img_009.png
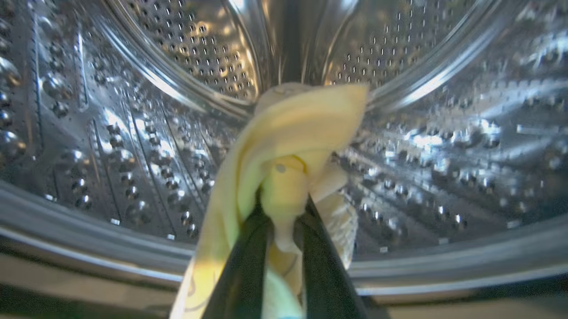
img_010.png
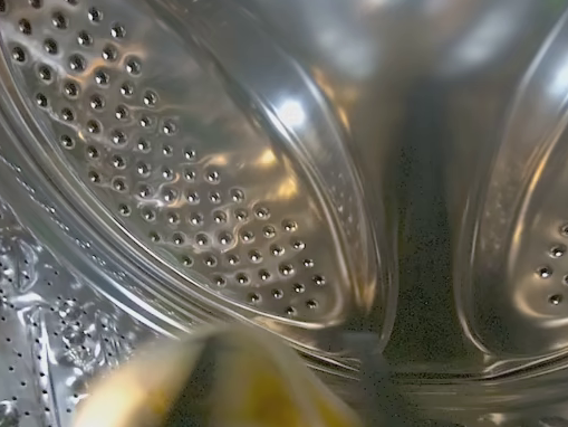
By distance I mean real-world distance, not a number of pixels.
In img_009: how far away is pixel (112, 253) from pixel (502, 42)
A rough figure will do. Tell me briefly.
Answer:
Somewhere around 0.40m.
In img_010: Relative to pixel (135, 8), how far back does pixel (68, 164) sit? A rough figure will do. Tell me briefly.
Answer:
About 0.04m.
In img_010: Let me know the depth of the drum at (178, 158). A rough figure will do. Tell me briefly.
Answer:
Looks like 0.32m.
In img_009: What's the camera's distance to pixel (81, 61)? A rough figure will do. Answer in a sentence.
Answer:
Pixel (81, 61) sits about 0.22m away.
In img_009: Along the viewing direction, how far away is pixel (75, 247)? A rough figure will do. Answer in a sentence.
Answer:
The depth is 0.11m.
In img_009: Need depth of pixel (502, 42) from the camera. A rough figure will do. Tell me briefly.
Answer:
Around 0.23m.
